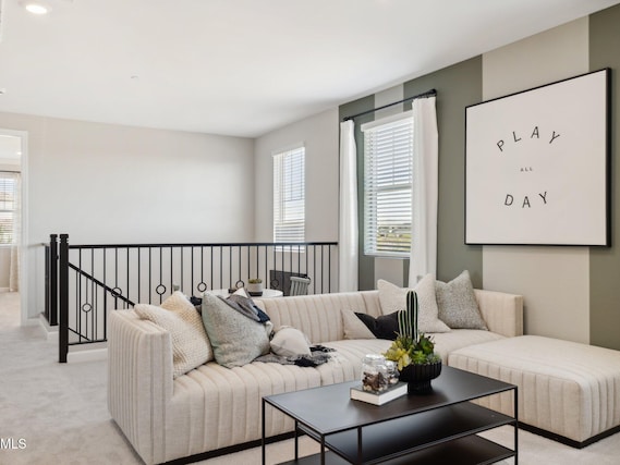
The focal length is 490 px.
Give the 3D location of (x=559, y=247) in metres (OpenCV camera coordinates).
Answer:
(1.79, 0.11, 3.60)

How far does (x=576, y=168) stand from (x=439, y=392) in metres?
2.10

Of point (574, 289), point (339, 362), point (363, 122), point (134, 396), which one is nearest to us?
point (134, 396)

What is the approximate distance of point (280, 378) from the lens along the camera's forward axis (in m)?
2.70

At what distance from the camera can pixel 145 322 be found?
2671 millimetres

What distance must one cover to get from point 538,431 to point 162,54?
376 centimetres

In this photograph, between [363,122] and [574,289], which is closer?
[574,289]

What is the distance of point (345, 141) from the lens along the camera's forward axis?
5.42m

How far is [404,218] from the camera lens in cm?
490

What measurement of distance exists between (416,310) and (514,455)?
0.78m

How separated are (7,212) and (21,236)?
14.8 feet

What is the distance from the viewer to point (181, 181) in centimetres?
706

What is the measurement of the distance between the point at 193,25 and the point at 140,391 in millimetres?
2453

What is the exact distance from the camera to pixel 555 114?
3.59 metres

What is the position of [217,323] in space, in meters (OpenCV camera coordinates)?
(-0.54, 0.53, 2.87)

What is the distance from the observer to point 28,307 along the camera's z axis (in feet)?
19.7

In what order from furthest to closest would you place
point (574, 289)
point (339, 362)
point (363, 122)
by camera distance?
point (363, 122)
point (574, 289)
point (339, 362)

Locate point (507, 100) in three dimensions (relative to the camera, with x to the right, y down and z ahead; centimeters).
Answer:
(154, -103, 391)

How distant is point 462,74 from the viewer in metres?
4.29

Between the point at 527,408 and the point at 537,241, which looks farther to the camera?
the point at 537,241

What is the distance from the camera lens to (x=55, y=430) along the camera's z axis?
9.28 ft

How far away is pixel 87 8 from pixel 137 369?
2.31 m

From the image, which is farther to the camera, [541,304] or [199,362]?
[541,304]
